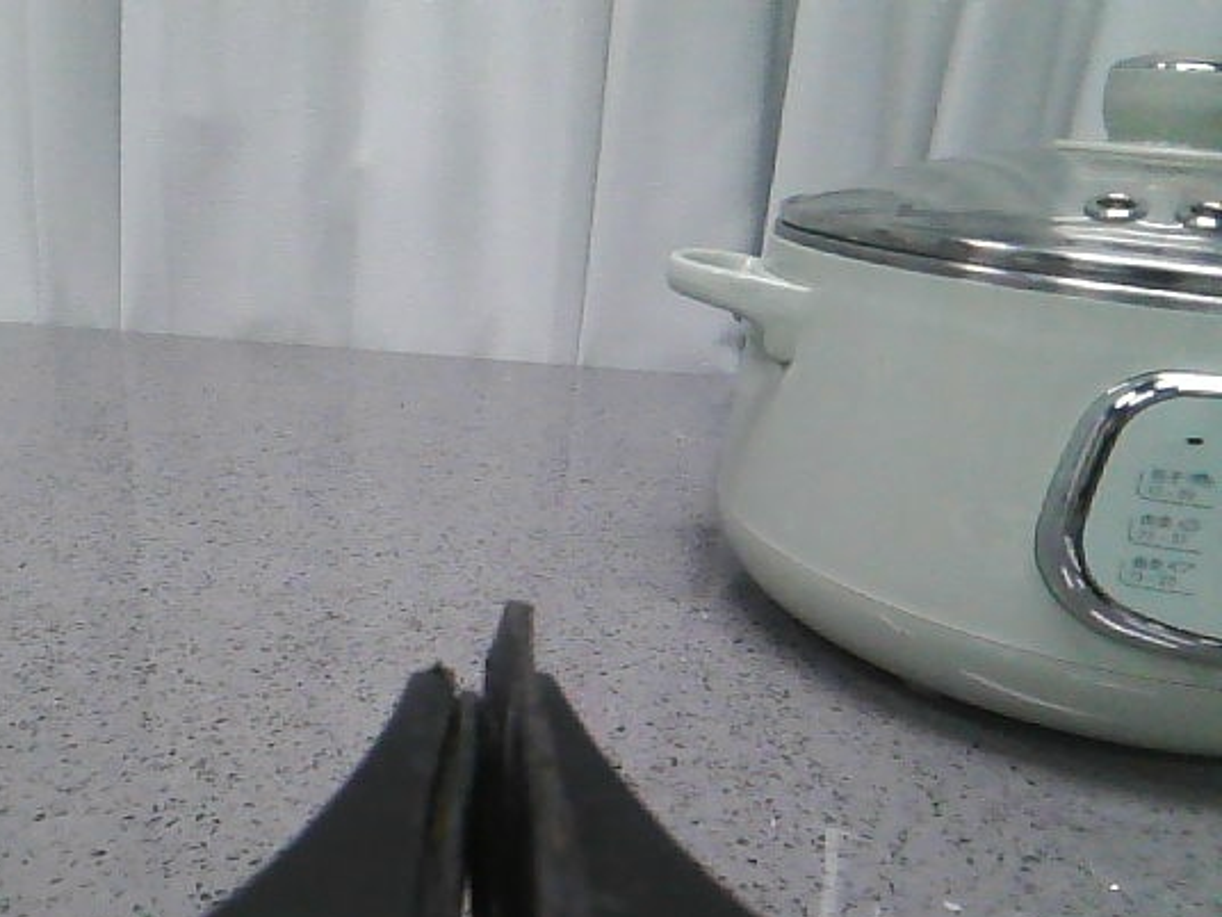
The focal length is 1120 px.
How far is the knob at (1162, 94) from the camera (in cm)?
34.8
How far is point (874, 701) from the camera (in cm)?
34.9
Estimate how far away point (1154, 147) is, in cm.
35.0
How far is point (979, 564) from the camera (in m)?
0.310
